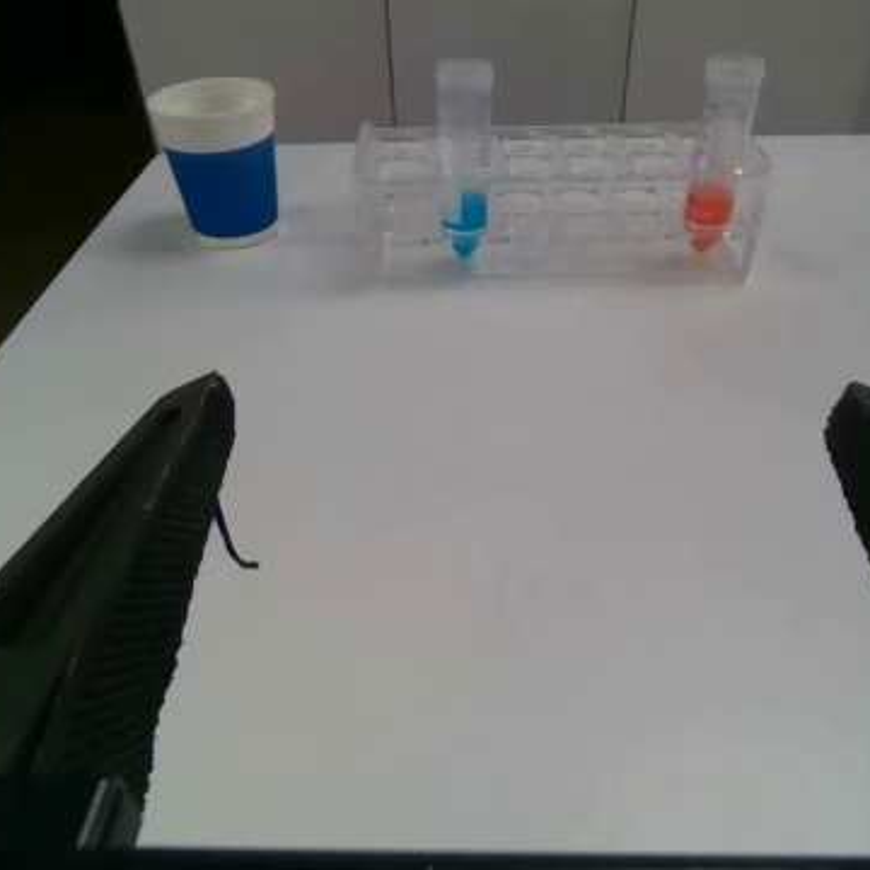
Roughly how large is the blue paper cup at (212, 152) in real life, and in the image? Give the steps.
Physical size ≈ 10.7 cm
Opposite edges: (210, 78), (215, 245)
Size in the image = √((215 - 210)² + (245 - 78)²) = 167 px
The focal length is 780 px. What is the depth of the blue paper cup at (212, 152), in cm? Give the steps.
Distance = focal length · physical size / size in the image = 780 · 10.7 / 167 = 50.0 cm
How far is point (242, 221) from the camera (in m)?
0.51
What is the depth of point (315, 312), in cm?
45.7
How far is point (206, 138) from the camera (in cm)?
47.0
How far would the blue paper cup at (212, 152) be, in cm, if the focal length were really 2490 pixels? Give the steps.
Distance = focal length · physical size / size in the image = 2490 · 10.7 / 167 = 159.5 cm
